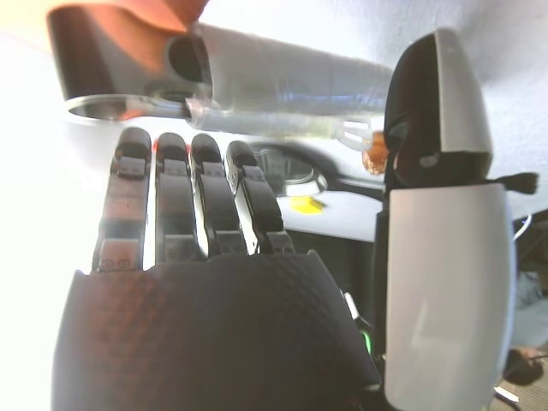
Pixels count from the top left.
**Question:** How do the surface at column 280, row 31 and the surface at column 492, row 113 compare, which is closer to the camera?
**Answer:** The surface at column 280, row 31.

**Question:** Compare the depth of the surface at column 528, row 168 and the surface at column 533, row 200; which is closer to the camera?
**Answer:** The surface at column 528, row 168.

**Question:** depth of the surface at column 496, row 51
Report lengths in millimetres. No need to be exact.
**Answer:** 172 mm.

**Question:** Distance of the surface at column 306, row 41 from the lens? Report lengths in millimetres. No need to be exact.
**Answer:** 190 mm.

